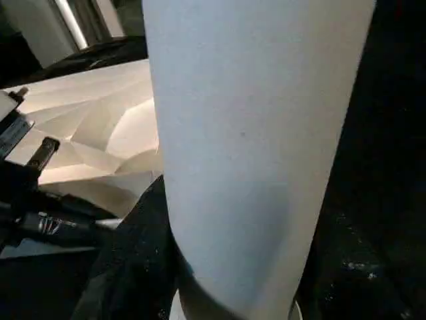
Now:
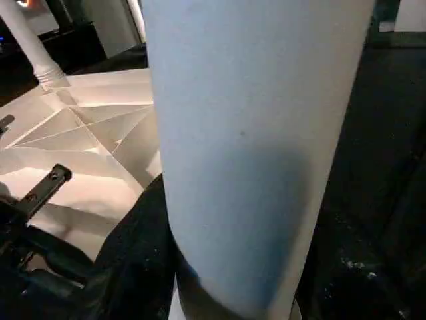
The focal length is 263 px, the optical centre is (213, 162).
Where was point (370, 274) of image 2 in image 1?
on the gripper
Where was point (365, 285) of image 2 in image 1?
on the gripper
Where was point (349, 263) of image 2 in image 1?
on the gripper
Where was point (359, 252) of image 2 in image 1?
on the gripper
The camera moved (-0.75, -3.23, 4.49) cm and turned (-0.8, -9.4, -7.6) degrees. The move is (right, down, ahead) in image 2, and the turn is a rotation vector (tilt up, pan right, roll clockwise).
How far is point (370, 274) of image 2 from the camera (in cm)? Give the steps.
In image 1: it moves with the camera, so can't triangulate
Depth ≈ 5.8 cm
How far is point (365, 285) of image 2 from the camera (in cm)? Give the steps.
In image 1: it moves with the camera, so can't triangulate
Depth ≈ 5.8 cm
